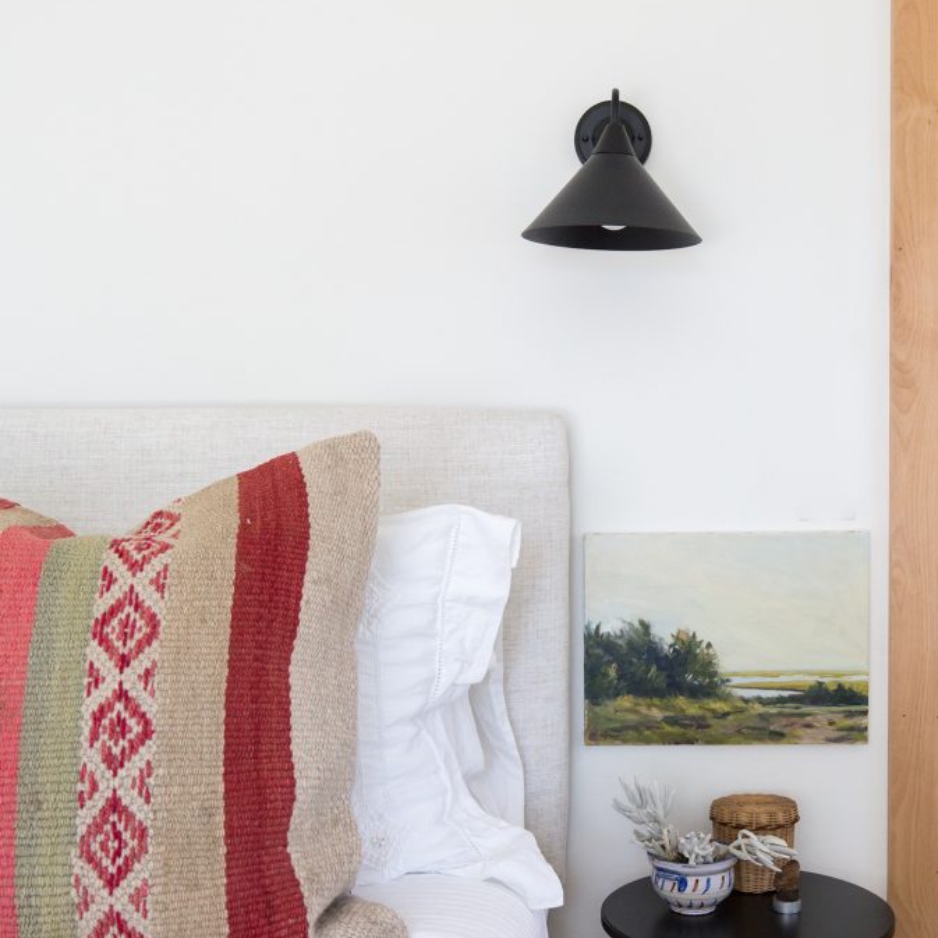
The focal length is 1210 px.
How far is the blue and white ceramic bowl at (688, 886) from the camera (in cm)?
150.0
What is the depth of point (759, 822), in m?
1.605
